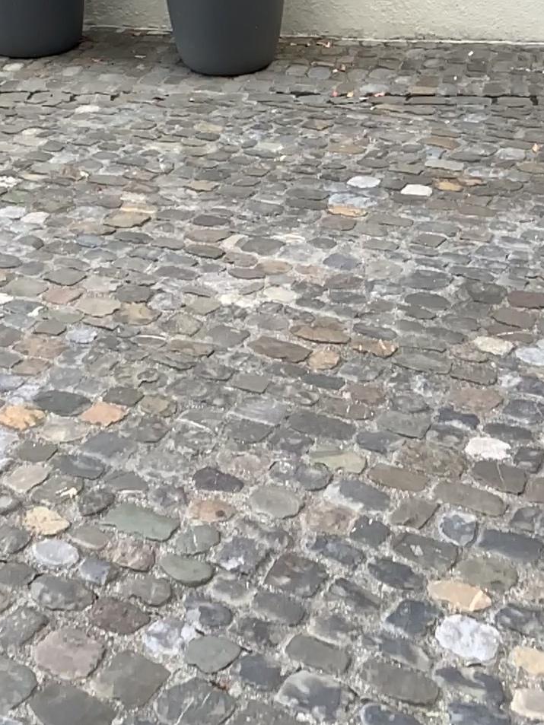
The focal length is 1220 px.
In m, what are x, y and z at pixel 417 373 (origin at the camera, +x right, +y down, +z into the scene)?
(0.34, 0.03, 2.84)

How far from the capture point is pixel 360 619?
7.04ft

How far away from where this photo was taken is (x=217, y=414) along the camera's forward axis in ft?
8.96

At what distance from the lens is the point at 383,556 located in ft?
7.50

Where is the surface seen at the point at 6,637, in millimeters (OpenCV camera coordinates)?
(-455, 467, 2152)

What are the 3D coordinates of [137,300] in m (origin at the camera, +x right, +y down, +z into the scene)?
(-0.36, -0.17, 3.22)

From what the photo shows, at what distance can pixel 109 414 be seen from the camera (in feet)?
9.00

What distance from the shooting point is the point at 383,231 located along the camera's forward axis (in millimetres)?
3548

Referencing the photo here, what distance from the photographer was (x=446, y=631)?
2111mm

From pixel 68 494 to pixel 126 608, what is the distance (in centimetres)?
37

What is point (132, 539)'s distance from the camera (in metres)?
2.37

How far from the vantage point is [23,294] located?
3.28 meters

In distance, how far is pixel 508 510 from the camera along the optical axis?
2388 mm
